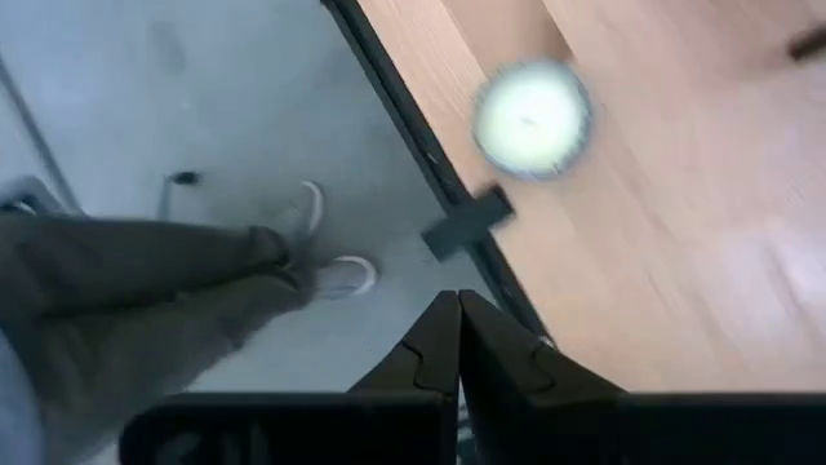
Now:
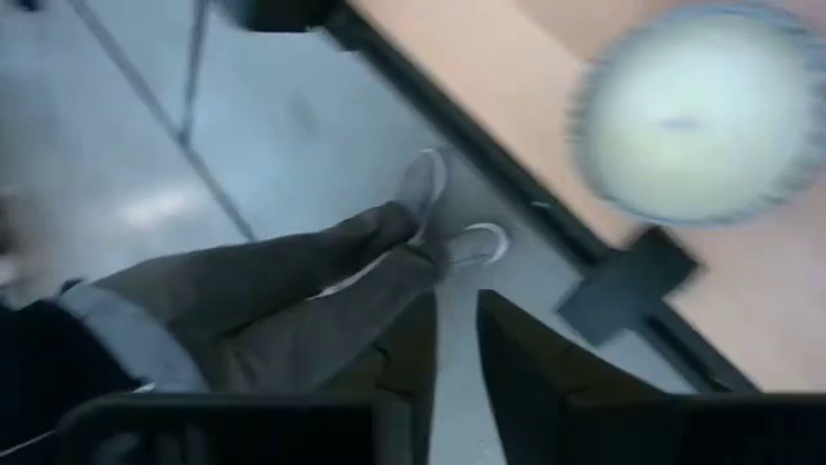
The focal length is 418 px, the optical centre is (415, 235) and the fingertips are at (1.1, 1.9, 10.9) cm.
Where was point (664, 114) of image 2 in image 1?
[520, 112]
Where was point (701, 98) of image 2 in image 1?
[539, 109]
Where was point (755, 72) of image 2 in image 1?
[561, 103]
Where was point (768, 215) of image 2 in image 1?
[556, 179]
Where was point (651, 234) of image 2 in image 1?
[493, 189]
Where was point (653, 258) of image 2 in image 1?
[490, 204]
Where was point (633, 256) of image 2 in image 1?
[479, 203]
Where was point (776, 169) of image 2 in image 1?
[562, 153]
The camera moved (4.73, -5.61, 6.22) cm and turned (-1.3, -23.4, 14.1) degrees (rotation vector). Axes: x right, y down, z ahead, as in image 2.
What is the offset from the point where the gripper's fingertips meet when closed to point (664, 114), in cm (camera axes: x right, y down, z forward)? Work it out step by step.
Same point in image 1: (520, 112)
Lens distortion: small
With the camera's turn undone = (520, 112) rotated by (1.3, 23.4, -14.1) degrees = (689, 25)
Disparity in y = 25 - 114 = -89 px
Pixels from centre = 25 - 235 = -210 px
Depth = (focal length · move down - pixels from centre · move ahead) / disparity = (418 · (-5.61) - (-210) · 6.22) / (-89) = (-2344.98 - (-1306.2)) / (-89) = -1038.78 / (-89) = 11.7 cm
Right of the camera = (x - centre x) · depth / focal length = (664 - 415) · 11.7 / 418 = 7.0 cm
Down from the camera = (y - centre y) · depth / focal length = (114 - 235) · 11.7 / 418 = -3.4 cm
From the fingertips = (right, down, depth) - fingertips = (7.0, -3.4, 11.7) - (1.1, 1.9, 10.9) = (5.9, -5.3, 0.8) cm
Is that point where the fingertips would close? no
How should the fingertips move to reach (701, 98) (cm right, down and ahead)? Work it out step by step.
Same point in image 1: (539, 109)
Lens distortion: small
With the camera's turn undone = (539, 109) rotated by (1.3, 23.4, -14.1) degrees = (715, 11)
Disparity in y = 11 - 98 = -87 px
Pixels from centre = 11 - 235 = -224 px
Depth = (focal length · move down - pixels from centre · move ahead) / disparity = (418 · (-5.61) - (-224) · 6.22) / (-87) = (-2344.98 - (-1393.28)) / (-87) = -951.7 / (-87) = 10.9 cm
Right of the camera = (x - centre x) · depth / focal length = (701 - 415) · 10.9 / 418 = 7.5 cm
Down from the camera = (y - centre y) · depth / focal length = (98 - 235) · 10.9 / 418 = -3.6 cm
From the fingertips = (right, down, depth) - fingertips = (7.5, -3.6, 10.9) - (1.1, 1.9, 10.9) = (6.4, -5.5, 0.0) cm
Is that point where the fingertips would close? no
